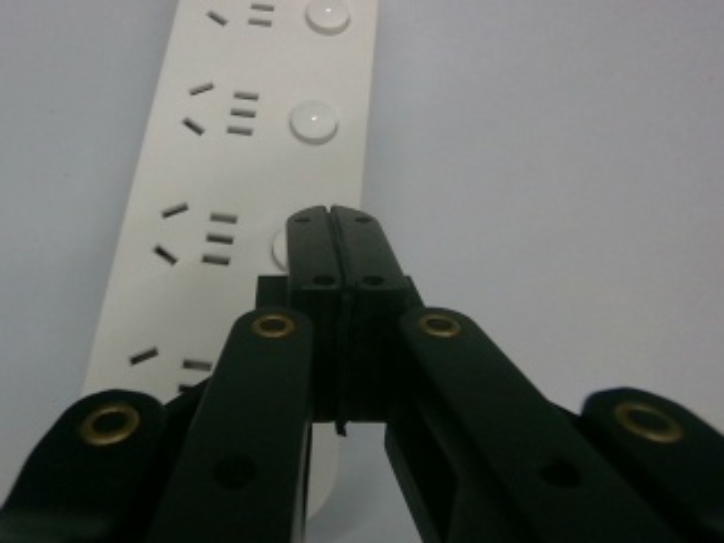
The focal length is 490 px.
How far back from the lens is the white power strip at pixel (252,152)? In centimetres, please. 15
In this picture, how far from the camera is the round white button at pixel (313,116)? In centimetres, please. 15
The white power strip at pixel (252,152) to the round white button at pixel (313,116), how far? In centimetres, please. 2
